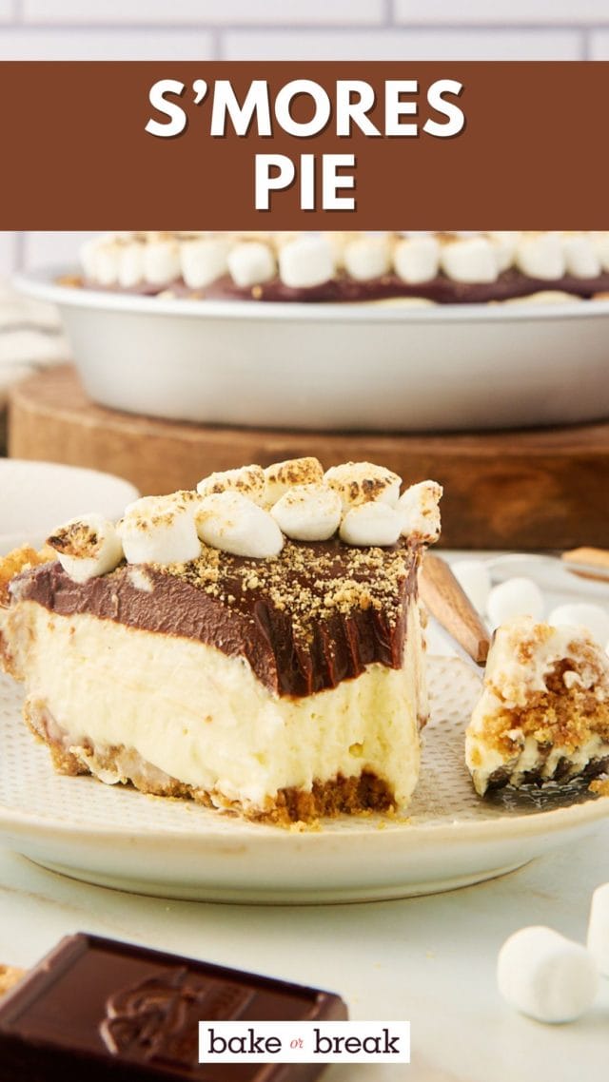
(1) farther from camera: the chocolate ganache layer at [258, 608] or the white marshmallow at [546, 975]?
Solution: the chocolate ganache layer
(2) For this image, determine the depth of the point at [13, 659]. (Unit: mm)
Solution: ~449 millimeters
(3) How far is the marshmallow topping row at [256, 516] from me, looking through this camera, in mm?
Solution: ~428 millimeters
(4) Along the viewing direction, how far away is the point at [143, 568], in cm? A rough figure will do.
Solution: ~43 centimeters
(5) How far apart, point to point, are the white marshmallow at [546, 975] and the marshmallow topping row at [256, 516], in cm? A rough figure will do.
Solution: ~11 centimeters
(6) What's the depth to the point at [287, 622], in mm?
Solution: ~418 millimeters
